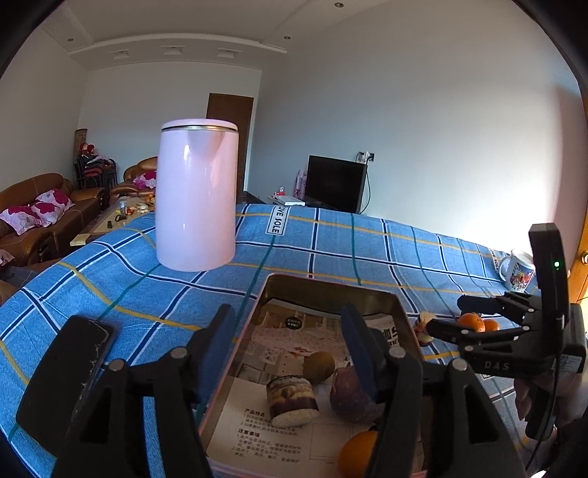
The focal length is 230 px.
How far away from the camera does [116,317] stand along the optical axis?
192mm

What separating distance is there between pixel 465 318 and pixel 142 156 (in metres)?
4.384

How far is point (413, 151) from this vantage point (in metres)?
1.291

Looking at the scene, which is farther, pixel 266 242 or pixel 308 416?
pixel 266 242

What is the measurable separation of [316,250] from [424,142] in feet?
4.587

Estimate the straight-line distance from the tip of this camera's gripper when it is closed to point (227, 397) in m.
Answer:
0.091

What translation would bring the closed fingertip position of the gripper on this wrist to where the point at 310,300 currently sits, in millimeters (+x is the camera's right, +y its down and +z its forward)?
(26, 21, 124)

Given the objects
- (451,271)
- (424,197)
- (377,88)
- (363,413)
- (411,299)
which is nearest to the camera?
(363,413)

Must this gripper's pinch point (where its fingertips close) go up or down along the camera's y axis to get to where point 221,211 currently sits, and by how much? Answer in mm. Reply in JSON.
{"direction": "up", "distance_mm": 93}

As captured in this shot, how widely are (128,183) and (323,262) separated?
345.7 centimetres

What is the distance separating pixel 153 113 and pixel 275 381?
14.369 feet

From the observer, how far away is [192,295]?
0.827 ft

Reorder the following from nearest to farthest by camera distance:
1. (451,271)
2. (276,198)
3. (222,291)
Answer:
(222,291) < (451,271) < (276,198)

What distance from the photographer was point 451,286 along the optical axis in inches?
13.91

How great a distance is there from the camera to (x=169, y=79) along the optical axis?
2695mm

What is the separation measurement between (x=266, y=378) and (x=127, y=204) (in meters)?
2.082

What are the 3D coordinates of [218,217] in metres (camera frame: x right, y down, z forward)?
(-0.101, -0.049, 0.312)

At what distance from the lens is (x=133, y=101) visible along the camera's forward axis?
2.547m

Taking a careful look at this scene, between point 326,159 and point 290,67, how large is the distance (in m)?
2.027

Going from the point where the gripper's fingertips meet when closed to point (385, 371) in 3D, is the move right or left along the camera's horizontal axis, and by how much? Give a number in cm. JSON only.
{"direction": "right", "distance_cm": 3.6}

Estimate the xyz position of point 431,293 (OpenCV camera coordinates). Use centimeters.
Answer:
(24.8, 7.3, 32.5)

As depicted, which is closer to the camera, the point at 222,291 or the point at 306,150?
the point at 222,291

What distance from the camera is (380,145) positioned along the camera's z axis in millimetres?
1542

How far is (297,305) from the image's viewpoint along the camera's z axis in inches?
10.26

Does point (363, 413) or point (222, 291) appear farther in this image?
point (222, 291)

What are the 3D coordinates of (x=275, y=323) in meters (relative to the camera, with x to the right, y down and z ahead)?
(-0.013, 0.076, 0.233)

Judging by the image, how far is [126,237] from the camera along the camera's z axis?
30.5 centimetres
